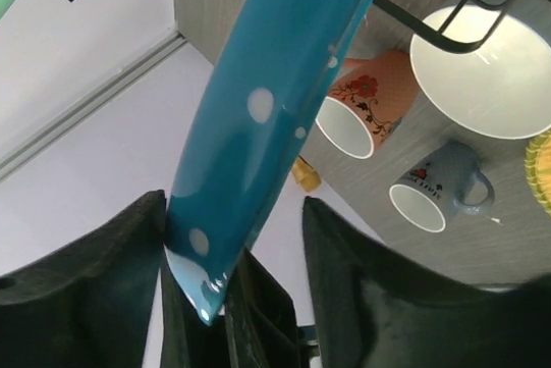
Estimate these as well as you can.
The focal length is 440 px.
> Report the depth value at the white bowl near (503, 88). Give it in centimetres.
33.3
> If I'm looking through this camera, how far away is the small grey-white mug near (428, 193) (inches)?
17.6
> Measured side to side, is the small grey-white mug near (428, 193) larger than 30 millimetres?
yep
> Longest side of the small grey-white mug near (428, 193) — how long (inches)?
3.7
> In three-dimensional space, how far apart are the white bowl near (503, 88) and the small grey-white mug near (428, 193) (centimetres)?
14.5
